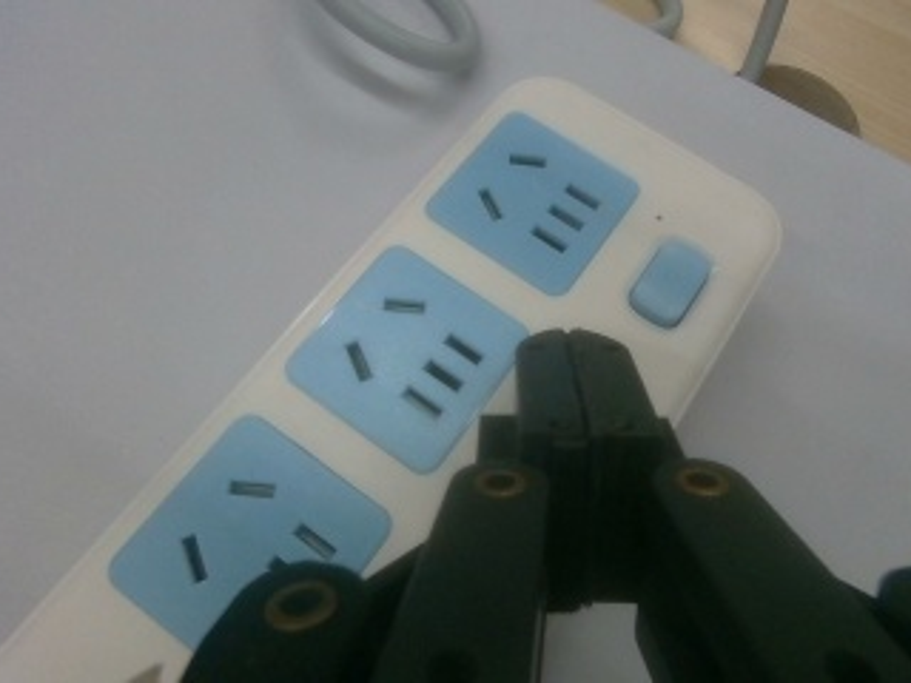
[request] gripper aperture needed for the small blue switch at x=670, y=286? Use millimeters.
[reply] I'd say 11 millimeters.
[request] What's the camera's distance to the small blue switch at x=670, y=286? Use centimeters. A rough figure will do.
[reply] About 12 centimeters.
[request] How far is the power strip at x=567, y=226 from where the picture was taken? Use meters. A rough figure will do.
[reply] Estimated at 0.13 meters.
